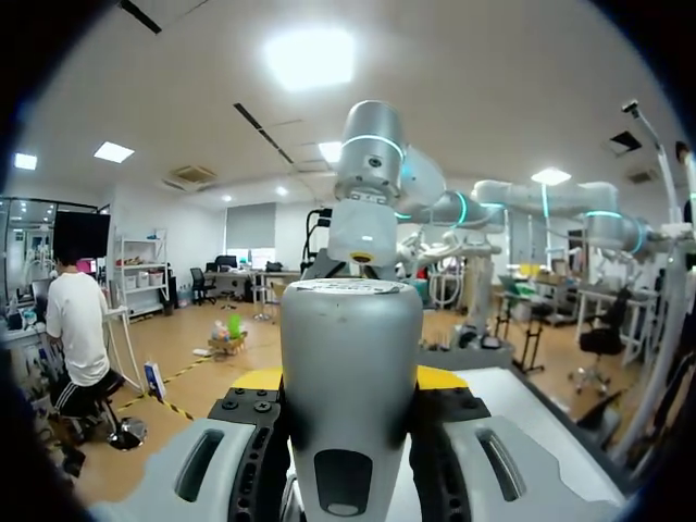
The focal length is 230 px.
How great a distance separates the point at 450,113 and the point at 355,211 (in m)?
2.544

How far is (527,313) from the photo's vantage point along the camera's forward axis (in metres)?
3.009

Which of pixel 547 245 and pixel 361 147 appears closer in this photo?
pixel 361 147

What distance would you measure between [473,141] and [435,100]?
1036 millimetres

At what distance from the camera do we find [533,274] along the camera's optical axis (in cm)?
348.7

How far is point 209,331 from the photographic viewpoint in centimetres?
287.3

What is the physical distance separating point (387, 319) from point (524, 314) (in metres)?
4.206

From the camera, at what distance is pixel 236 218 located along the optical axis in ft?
16.937

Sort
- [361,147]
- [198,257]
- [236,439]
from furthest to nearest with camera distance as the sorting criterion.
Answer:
[198,257] → [361,147] → [236,439]

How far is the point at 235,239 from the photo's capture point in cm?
518.9

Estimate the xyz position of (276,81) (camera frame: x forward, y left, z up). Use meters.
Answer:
(1.453, 0.686, 1.678)

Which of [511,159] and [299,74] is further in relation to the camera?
[511,159]

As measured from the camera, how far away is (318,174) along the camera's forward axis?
12.584ft

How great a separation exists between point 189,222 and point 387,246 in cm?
561.2

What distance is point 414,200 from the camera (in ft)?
1.243

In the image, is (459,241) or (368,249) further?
(459,241)

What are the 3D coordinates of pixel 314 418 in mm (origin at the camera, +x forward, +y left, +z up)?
(67, 14, -52)

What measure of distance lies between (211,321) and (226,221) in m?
2.927

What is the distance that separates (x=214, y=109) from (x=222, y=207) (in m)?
3.990

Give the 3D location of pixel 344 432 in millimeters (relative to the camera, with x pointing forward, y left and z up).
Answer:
(65, 3, -56)

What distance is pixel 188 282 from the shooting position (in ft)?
14.065

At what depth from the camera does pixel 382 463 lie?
67 mm

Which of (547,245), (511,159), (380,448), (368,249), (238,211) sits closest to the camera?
(380,448)
